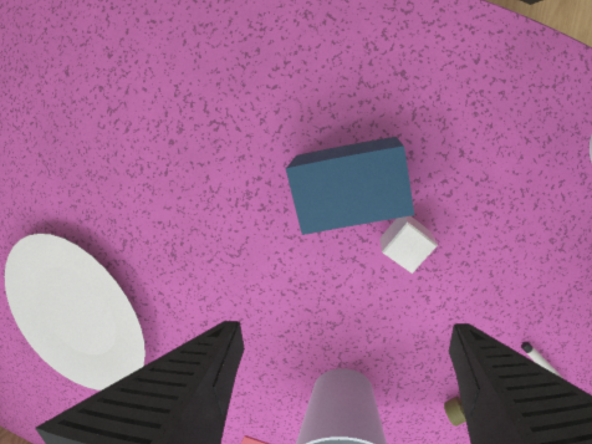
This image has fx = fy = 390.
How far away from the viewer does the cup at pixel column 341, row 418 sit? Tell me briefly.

Looks like 296 millimeters.

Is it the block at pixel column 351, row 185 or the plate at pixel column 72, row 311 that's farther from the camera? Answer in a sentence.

That would be the plate.

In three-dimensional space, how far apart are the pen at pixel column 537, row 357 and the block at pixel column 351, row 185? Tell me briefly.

Approximately 274 millimeters.

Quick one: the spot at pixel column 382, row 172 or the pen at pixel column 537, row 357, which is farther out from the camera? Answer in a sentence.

The pen at pixel column 537, row 357 is further.

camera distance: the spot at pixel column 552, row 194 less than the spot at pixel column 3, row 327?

Yes

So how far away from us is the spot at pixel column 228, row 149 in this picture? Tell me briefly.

311 millimeters or so.

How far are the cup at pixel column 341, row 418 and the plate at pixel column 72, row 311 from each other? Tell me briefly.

Best guess: 315 millimeters.

